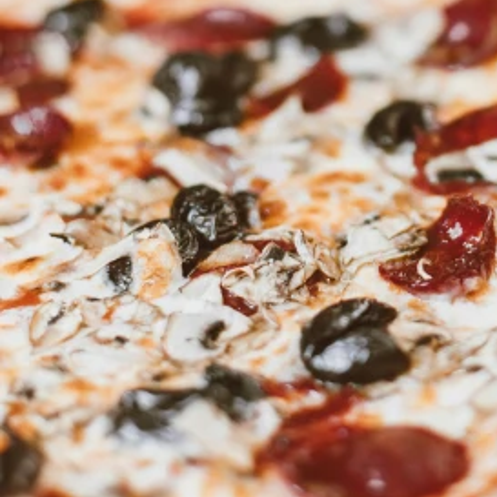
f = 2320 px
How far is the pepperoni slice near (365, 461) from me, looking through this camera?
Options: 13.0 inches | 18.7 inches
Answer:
18.7 inches
